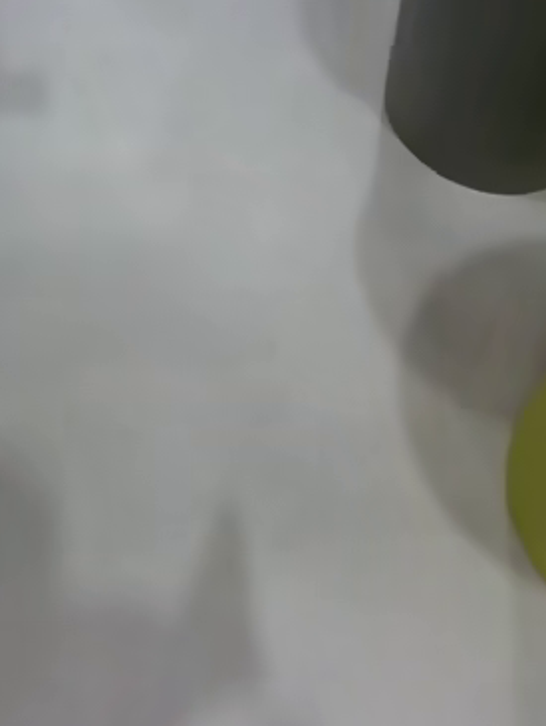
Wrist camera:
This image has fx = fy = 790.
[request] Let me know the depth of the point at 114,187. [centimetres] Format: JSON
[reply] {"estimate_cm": 49.2}
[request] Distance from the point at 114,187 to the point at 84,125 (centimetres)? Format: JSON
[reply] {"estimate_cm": 5.4}
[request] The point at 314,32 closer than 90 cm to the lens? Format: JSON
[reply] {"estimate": true}
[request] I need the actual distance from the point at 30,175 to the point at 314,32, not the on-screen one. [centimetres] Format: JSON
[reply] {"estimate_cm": 24.0}
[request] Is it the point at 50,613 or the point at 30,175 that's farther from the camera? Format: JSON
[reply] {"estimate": "point at 30,175"}
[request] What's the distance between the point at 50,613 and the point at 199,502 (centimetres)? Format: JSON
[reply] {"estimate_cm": 9.0}
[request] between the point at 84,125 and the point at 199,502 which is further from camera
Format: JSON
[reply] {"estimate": "point at 84,125"}
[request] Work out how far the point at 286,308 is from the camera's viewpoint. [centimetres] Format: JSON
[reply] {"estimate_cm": 47.4}
